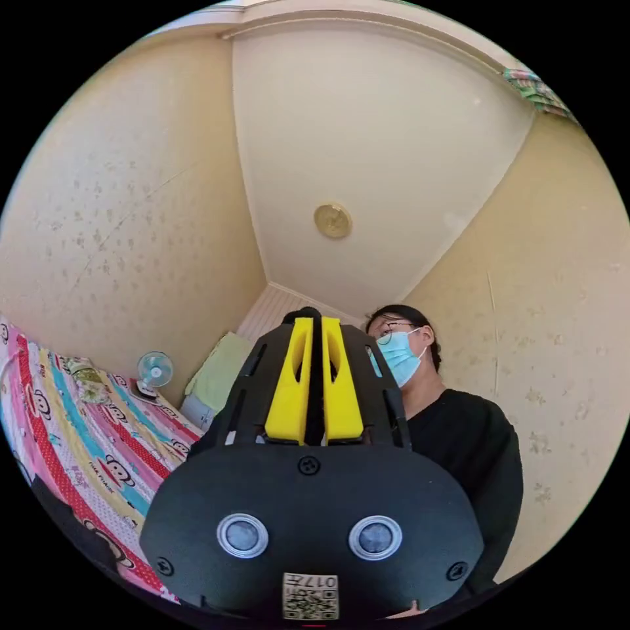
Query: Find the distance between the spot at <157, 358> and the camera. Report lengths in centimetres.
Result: About 132.6 centimetres
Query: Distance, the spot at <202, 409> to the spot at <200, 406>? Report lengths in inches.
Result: About 2.2 inches
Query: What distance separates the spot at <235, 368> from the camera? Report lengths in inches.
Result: About 95.8 inches
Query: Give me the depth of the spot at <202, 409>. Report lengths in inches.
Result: About 82.5 inches
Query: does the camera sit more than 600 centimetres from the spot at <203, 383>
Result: No
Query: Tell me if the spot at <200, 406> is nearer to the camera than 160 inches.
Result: Yes
